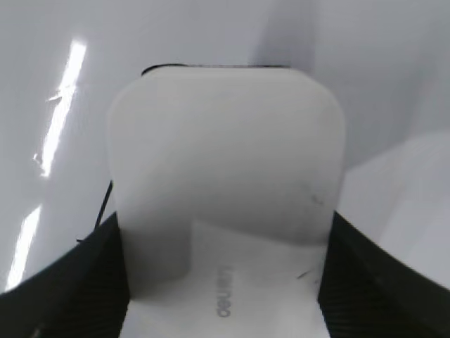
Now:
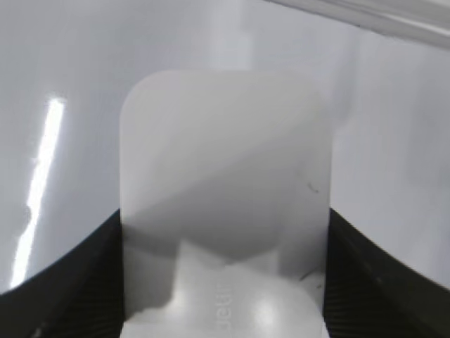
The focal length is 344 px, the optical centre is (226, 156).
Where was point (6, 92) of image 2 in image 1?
[34, 84]
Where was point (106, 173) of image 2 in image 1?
hidden
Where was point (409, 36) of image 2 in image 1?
out of view
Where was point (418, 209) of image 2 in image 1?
out of view
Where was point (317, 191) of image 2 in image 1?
moved
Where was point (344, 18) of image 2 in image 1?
out of view
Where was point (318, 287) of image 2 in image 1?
moved
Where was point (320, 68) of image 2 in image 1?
out of view
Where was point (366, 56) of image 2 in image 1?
out of view
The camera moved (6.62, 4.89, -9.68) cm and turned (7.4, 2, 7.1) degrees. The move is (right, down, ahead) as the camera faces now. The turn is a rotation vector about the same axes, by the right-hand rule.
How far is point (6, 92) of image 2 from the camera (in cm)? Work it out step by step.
In image 1: (34, 84)
Lens distortion: small
Corrected for the turn = (34, 84) rotated by (-7.4, -2, -7.1) degrees = (16, 153)
Disparity in y = 153 - 92 = 61 px
Pixels from centre = 153 - 156 = -3 px
Depth = (focal length × move down - pixels from centre × move ahead) / disparity = (344 × 4.89 - (-3) × (-9.68)) / 61 = (1682.16 - 29.04) / 61 = 1653.12 / 61 = 27.1 cm
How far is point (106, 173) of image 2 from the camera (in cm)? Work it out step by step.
In image 1: hidden, so can't triangulate
Depth by eye ≈ 27.6 cm
